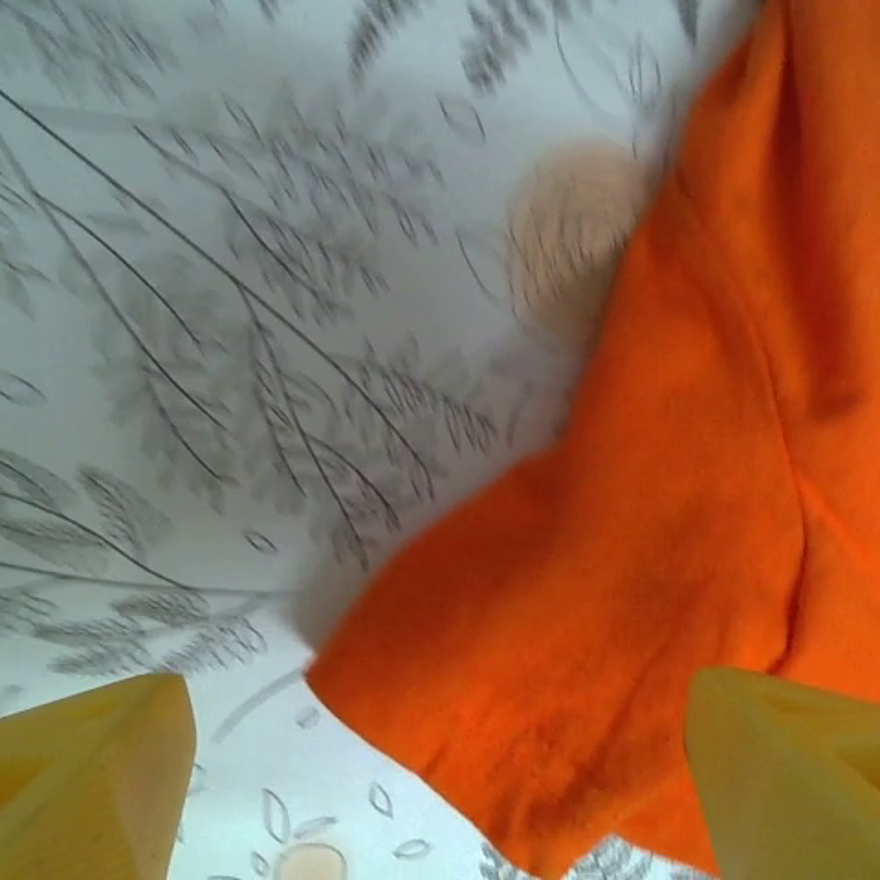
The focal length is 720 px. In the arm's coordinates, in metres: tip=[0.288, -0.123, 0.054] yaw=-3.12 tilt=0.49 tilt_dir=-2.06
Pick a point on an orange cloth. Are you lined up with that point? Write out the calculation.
Orange cloth: at (769, 494)
Spot straight below the gripper: (395, 637)
Error right in the picture ≈ 0.071 m
Error up in the picture ≈ 0.022 m
Picture right, in the arm's axes = (cos(yaw), sin(yaw)) = (cos(-3.12), sin(-3.12)) = (-1.000, -0.022)
Picture up, in the arm's axes = (-sin(yaw), cos(yaw)) = (0.022, -1.000)
Move = error right × picture right + error up × picture up = 0.071 × (-1.000, -0.022) + 0.022 × (0.022, -1.000) = (-0.071, -0.024) m
Target = tip + move = (0.288, -0.123) + (-0.071, -0.024) = (0.217, -0.147) m
Length of the move = √((-0.071)² + (-0.024)²) = 0.075 m
Lined up (within 0.02 m)? 0.075 ≥ 0.02, so no
